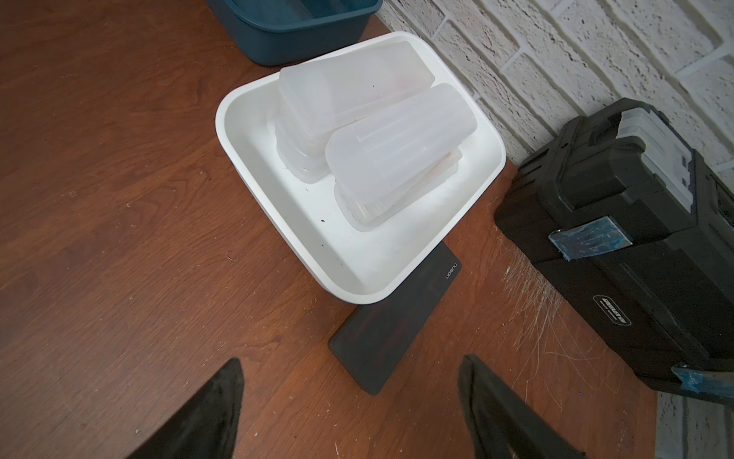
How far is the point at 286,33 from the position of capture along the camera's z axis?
32.6cm

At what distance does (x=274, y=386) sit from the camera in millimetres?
254

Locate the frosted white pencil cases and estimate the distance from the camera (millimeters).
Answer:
[396, 139], 285 millimeters

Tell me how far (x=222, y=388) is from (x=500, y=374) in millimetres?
392

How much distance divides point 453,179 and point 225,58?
0.371 metres

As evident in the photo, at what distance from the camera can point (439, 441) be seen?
29.5 cm

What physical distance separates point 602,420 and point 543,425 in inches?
20.52

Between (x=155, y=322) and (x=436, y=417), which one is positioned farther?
(x=436, y=417)

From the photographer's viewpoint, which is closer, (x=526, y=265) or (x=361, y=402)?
(x=361, y=402)

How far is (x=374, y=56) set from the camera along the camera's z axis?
312 millimetres

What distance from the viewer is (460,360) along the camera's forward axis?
0.335 meters

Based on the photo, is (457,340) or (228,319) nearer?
(228,319)

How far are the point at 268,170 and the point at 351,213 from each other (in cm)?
11.3

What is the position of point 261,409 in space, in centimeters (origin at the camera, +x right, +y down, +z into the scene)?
(-8.8, 16.4, 24.5)

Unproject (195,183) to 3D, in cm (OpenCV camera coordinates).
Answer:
(-17.6, -4.4, 28.7)

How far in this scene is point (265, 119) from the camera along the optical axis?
1.023ft

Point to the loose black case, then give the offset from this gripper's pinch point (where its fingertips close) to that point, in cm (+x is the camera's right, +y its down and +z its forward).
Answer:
(396, 326), offset (4.7, 5.6, 19.5)

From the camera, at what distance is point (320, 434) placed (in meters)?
0.256

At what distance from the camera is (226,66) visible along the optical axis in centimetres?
34.6
